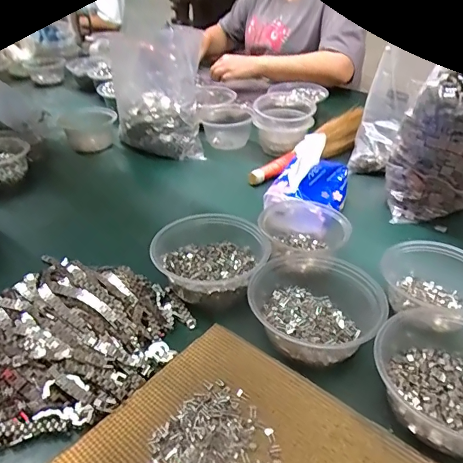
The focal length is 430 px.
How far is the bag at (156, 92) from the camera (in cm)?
82.6
